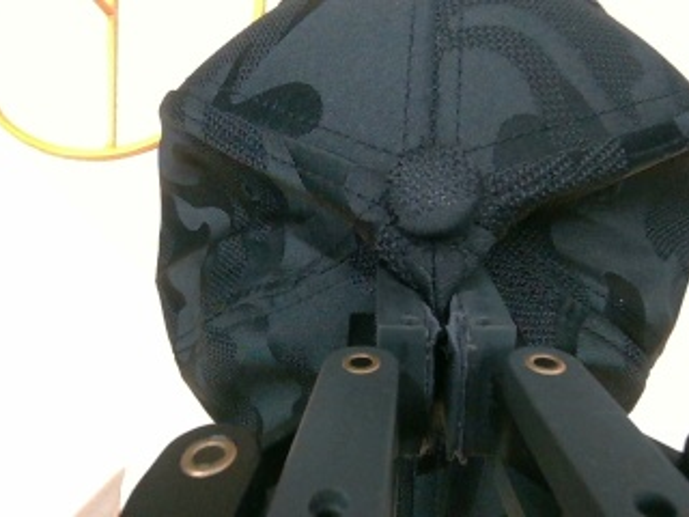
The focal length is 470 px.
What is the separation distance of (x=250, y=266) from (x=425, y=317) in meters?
0.045

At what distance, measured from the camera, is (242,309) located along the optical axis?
10.4 centimetres

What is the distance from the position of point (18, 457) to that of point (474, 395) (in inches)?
9.62

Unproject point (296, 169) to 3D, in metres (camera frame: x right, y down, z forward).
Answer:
(-0.009, -0.017, 0.093)

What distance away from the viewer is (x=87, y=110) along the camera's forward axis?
0.255 metres

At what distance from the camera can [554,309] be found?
9.5cm

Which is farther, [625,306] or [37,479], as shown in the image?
[37,479]

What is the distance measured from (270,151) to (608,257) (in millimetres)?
76

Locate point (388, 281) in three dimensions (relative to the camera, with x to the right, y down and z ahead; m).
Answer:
(0.009, 0.004, 0.091)

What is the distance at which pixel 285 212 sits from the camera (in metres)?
0.102

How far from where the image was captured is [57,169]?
255 millimetres

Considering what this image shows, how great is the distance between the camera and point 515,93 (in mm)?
90

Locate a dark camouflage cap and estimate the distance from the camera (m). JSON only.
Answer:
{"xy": [438, 162], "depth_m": 0.086}

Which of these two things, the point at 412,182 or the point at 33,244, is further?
the point at 33,244

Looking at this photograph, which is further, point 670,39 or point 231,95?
point 670,39

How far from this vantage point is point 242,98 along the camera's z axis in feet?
0.325

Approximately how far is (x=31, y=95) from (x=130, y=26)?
6.4 cm

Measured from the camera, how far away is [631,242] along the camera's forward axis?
100 millimetres
